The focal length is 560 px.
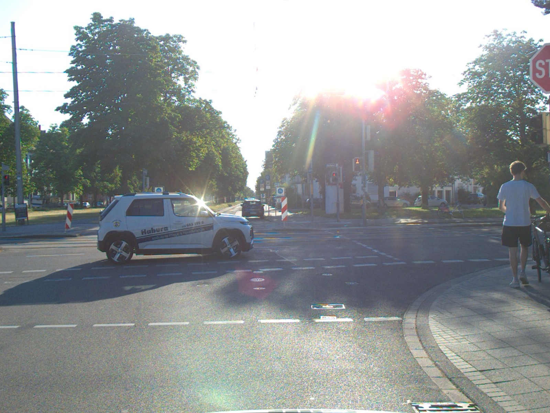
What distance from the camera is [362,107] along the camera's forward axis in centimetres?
3413

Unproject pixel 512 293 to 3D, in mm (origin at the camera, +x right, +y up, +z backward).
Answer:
(3537, -1227, -8210)

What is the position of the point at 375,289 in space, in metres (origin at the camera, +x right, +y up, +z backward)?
(1.69, -1.33, -9.36)

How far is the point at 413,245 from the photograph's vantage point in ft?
51.6

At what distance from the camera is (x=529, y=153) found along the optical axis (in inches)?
1299

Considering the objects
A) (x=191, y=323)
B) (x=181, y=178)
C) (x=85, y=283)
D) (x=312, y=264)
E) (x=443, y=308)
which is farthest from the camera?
(x=181, y=178)

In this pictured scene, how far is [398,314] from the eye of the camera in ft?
24.3

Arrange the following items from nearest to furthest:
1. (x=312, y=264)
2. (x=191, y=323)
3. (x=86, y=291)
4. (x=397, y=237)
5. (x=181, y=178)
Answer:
1. (x=191, y=323)
2. (x=86, y=291)
3. (x=312, y=264)
4. (x=397, y=237)
5. (x=181, y=178)

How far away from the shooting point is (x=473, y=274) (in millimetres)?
10820

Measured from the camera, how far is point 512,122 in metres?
33.9

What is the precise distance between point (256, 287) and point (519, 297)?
419 centimetres

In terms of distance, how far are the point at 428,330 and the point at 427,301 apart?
1791 mm

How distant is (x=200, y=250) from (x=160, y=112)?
26129 millimetres

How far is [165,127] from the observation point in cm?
4128

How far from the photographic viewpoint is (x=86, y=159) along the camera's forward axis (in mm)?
38381

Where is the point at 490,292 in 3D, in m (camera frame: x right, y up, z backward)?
(3.31, -1.26, -8.49)

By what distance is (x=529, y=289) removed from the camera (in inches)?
327

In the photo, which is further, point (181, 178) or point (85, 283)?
point (181, 178)

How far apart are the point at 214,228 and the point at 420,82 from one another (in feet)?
78.8

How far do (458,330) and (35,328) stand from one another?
504 centimetres

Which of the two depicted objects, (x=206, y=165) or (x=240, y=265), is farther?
(x=206, y=165)

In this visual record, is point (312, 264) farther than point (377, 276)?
Yes

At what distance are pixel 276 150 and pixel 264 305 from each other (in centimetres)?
4787
